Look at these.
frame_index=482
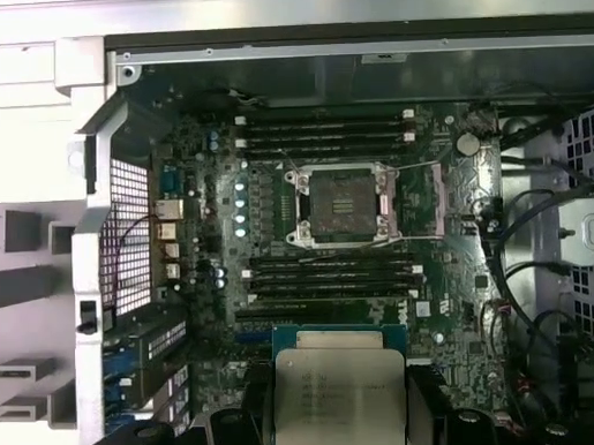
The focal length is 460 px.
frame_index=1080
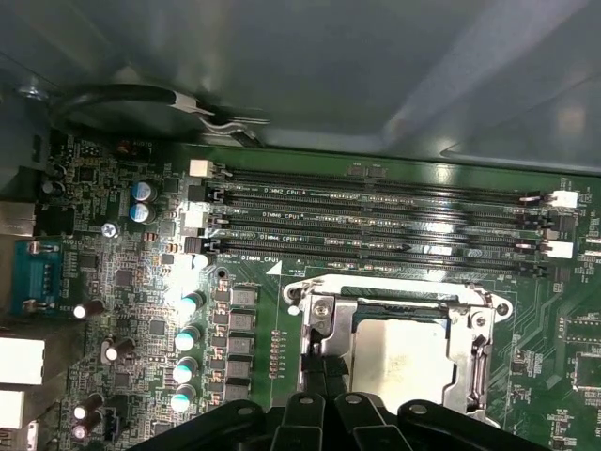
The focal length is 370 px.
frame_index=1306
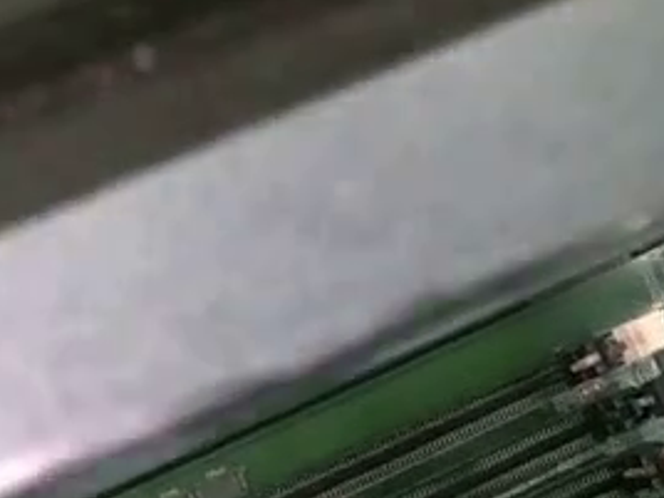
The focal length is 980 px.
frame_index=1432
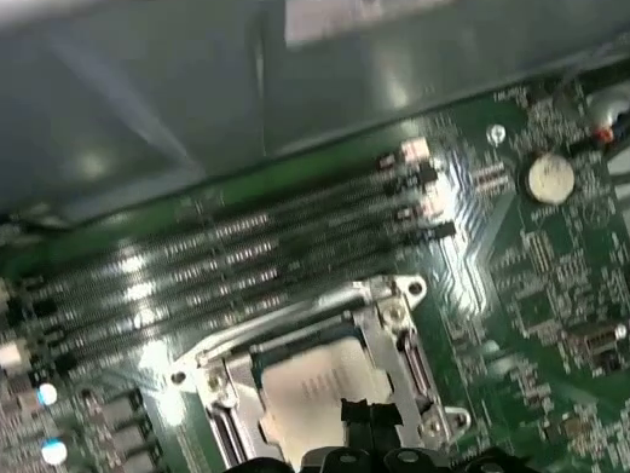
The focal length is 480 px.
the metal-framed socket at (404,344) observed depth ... 181 millimeters
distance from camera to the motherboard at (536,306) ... 193 millimeters
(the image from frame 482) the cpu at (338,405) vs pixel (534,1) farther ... pixel (534,1)
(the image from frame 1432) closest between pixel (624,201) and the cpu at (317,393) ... the cpu at (317,393)
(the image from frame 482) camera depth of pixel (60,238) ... 413 millimeters
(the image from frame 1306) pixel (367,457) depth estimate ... 172 millimeters
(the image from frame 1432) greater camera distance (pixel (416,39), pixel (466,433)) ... pixel (466,433)
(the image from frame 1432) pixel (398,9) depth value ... 81 millimeters
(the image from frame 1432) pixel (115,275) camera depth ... 176 millimeters
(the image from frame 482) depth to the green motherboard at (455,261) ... 405 millimeters
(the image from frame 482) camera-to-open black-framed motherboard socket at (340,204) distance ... 411 millimeters
